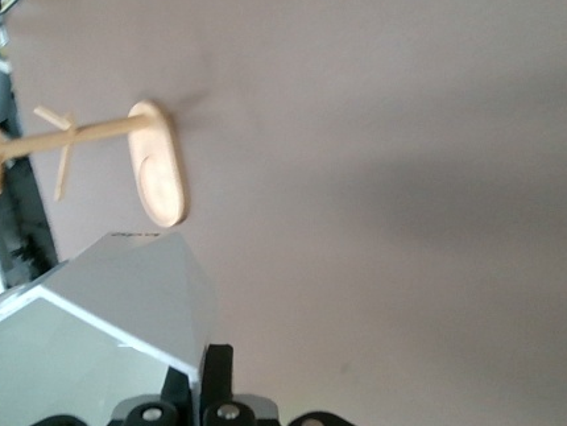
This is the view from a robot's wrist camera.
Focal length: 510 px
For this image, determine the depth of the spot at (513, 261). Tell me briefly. The camera is 18.7 in from the spot at (513, 261).
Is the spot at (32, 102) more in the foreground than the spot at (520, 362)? no
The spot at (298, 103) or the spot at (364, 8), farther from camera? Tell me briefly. The spot at (298, 103) sits farther back.
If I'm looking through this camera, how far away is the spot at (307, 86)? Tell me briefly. Its depth is about 23.0 in.
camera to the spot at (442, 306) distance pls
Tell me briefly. The depth is 21.4 in.
